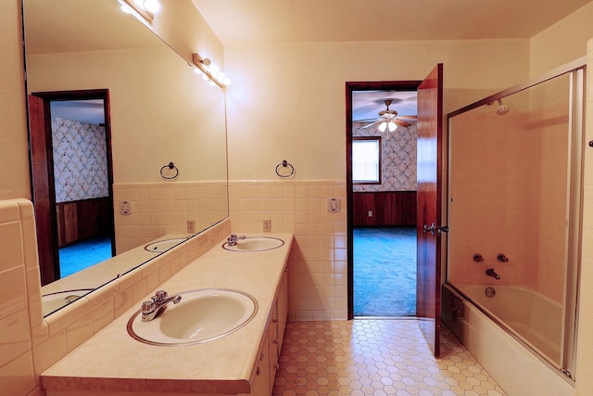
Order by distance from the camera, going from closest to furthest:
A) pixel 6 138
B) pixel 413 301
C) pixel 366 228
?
pixel 6 138, pixel 413 301, pixel 366 228

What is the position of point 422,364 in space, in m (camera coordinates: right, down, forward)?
(0.85, 1.12, 1.92)

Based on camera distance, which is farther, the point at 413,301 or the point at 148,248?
the point at 413,301

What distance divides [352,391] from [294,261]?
3.46 ft

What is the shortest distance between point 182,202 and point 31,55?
1016 millimetres

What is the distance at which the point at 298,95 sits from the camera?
2391 millimetres

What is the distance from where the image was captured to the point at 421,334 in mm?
2287

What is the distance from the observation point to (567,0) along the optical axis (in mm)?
1851

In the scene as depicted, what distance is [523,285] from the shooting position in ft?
7.99

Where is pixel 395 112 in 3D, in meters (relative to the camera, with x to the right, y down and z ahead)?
(1.54, -1.33, 4.45)

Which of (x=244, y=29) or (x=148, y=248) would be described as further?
(x=244, y=29)

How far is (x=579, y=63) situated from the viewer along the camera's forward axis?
4.51 feet

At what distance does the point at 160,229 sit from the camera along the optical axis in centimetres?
143

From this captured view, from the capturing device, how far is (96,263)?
102cm

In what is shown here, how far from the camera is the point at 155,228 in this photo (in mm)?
1377

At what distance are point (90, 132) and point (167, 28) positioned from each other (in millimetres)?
906

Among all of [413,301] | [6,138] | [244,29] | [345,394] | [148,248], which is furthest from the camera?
[413,301]

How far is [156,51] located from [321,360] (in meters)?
2.12

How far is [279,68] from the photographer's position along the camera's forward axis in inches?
93.9

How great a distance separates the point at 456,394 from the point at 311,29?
2.59 metres

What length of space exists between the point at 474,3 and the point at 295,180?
1.72 meters

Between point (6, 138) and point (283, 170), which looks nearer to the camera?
point (6, 138)

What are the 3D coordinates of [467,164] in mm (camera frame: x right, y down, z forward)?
(1455, -284, 2430)
